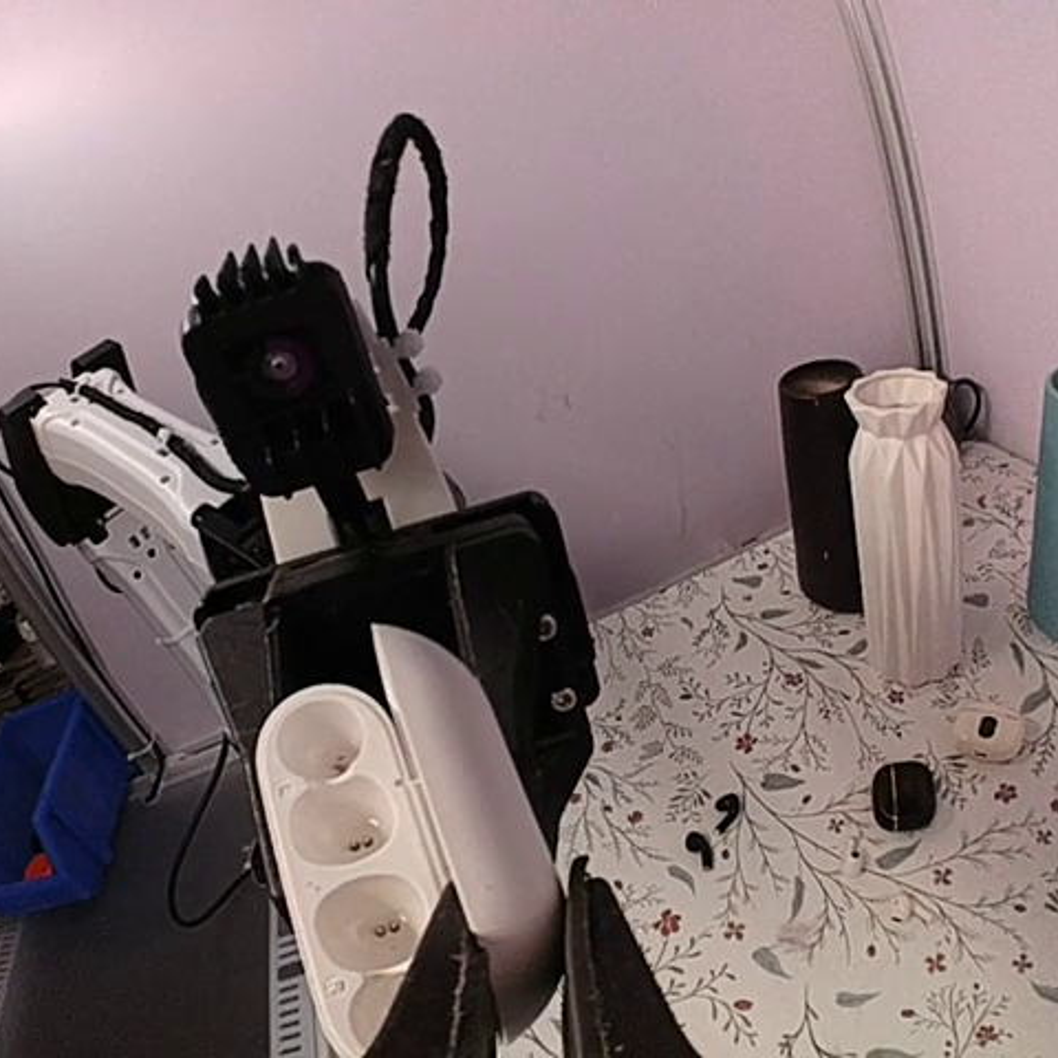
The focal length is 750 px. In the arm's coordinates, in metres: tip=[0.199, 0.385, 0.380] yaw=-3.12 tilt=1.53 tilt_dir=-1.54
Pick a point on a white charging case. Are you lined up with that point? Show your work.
White charging case: pixel (386, 805)
Where the gripper would land if lowered straight down: (528, 909)
Error right in the image ~ -0.019 m
Error up in the image ~ 0.015 m
Image right, in the arm's axes = (cos(yaw), sin(yaw)) = (cos(-3.12), sin(-3.12)) = (-1.000, -0.022)
Image up, in the arm's axes = (-sin(yaw), cos(yaw)) = (0.022, -1.000)
Move = error right * image right + error up * image up = -0.019 * (-1.000, -0.022) + 0.015 * (0.022, -1.000) = (0.019, -0.015) m
Goal = tip + move = (0.199, 0.385) + (0.019, -0.015) = (0.218, 0.370) m
Length of the move = sqrt(0.019**2 + (-0.015)**2) = 0.024 m
Lined up (within 0.02 m)? 0.024 >= 0.02, so no
